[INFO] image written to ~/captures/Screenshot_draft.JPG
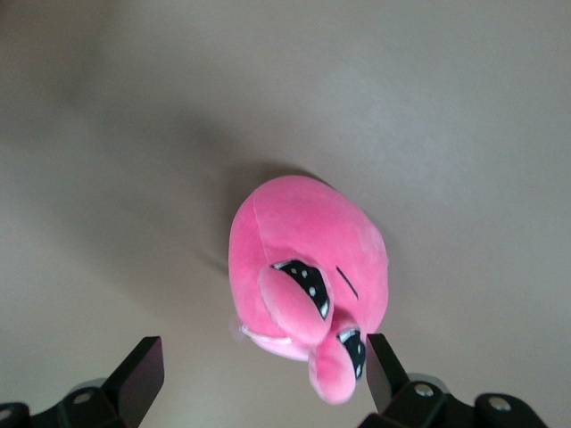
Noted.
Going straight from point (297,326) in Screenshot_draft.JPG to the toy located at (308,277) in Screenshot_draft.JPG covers 0.036 m.
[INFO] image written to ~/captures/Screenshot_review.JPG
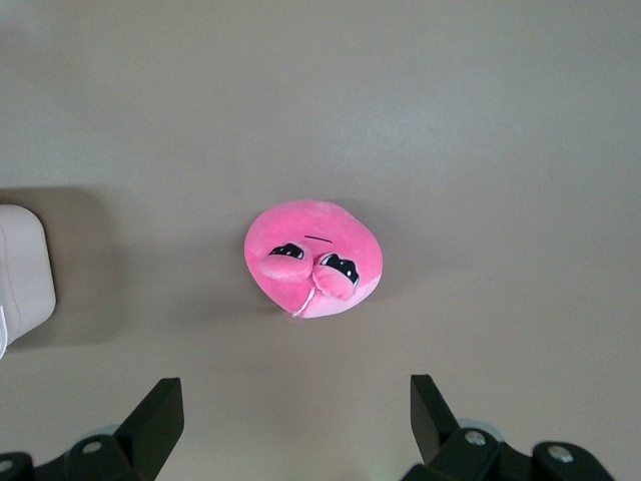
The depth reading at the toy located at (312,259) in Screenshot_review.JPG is 0.447 m.
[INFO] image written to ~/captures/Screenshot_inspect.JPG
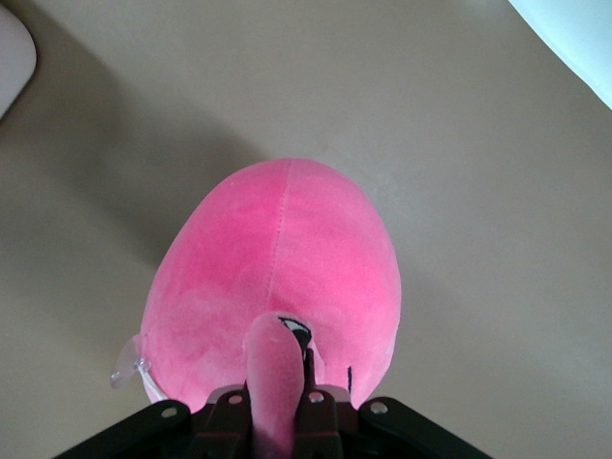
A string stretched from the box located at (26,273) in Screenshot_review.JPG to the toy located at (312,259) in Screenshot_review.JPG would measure 0.428 m.
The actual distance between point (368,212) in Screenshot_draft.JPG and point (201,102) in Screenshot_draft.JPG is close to 0.220 m.
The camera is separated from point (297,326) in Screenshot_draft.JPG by 0.227 m.
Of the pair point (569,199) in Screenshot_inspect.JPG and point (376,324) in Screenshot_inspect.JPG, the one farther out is point (569,199) in Screenshot_inspect.JPG.
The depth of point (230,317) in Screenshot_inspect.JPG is 0.174 m.
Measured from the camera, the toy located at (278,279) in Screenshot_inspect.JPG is 0.177 m away.
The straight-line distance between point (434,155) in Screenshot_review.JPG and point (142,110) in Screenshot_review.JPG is 0.439 m.
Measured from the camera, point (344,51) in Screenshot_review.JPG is 0.551 m away.
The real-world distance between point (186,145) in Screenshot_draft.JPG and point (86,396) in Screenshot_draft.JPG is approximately 0.314 m.
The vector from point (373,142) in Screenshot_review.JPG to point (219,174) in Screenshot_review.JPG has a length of 0.235 m.
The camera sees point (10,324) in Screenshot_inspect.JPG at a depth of 0.492 m.
